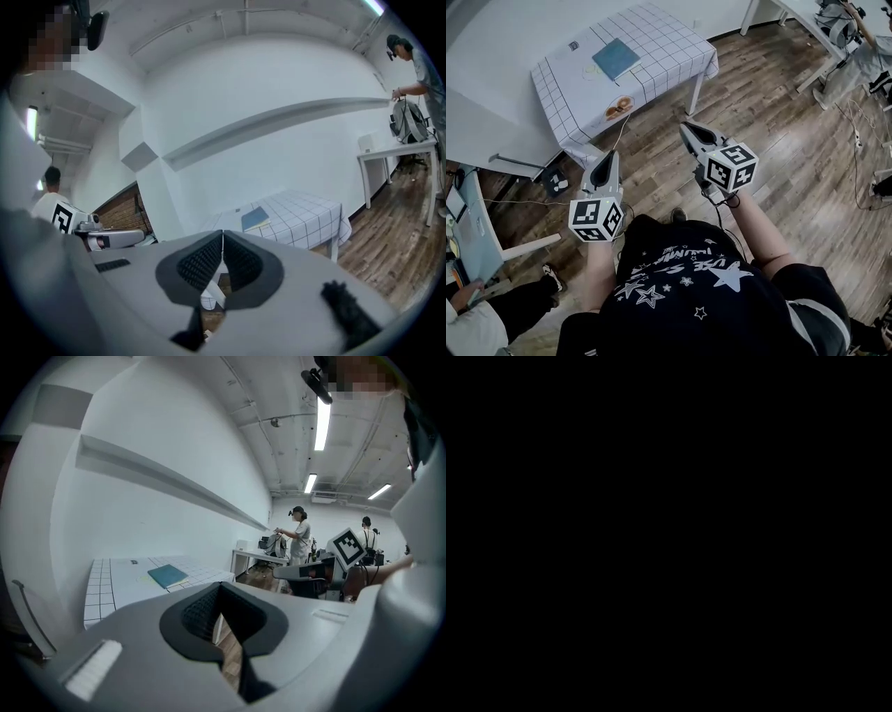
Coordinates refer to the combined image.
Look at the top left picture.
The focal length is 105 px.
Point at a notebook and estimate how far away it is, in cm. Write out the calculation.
Position in the image: (255, 218)
Edge pixels: (242, 222), (266, 212)
Apparent size = sqrt((266 - 242)**2 + (222 - 212)**2) = 26 px
True size ~ 15.0 cm
Distance from the camera = focal length * true size / apparent size = 105 * 15.0 / 26 = 60.6 cm
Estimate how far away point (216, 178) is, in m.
1.01
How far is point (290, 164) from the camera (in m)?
0.91
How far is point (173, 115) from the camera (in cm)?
90.5
